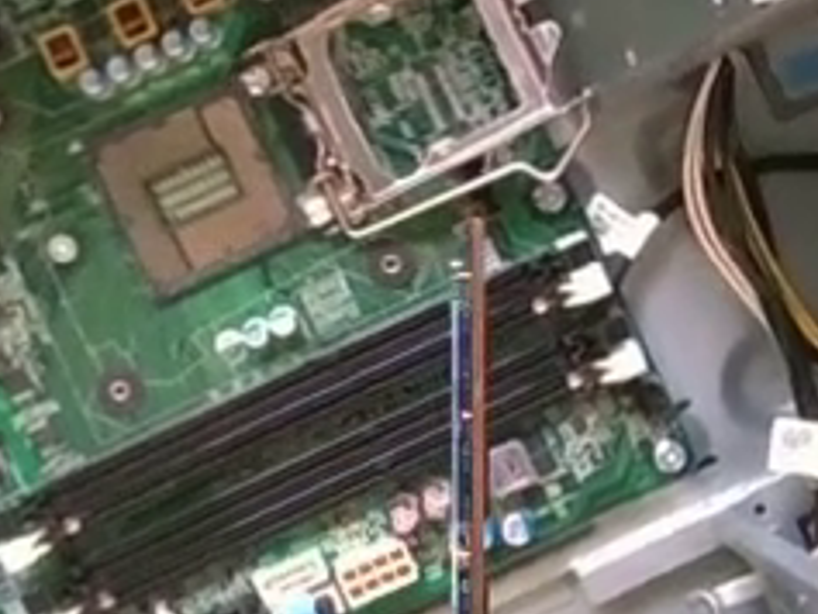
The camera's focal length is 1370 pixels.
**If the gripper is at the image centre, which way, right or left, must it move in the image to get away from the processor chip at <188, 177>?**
Right

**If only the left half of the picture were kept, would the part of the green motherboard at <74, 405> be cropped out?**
No

